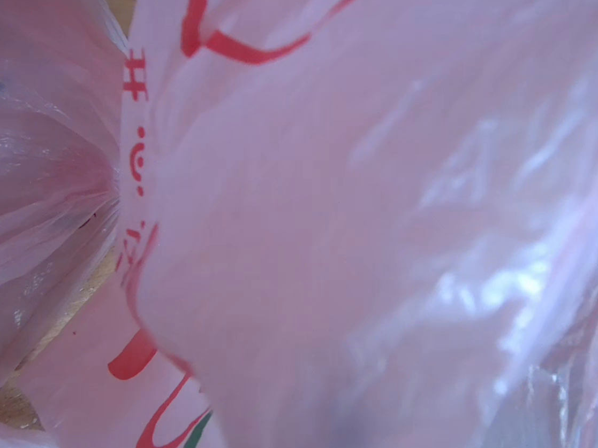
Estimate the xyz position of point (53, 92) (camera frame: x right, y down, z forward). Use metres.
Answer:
(-0.169, -0.087, 0.265)

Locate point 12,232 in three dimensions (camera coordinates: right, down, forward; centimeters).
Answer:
(-19.1, 0.4, 26.5)

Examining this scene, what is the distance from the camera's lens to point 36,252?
0.277 meters

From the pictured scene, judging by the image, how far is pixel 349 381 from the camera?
6.3 cm

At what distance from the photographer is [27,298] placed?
284 mm

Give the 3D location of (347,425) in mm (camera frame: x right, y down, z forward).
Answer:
(9, 33, 66)

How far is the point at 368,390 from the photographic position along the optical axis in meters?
0.062

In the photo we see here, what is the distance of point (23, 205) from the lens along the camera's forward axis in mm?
267

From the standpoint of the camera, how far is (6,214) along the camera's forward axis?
26.2 cm

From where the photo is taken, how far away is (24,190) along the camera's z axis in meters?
0.266

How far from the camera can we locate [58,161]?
0.901ft

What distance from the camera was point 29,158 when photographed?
264mm
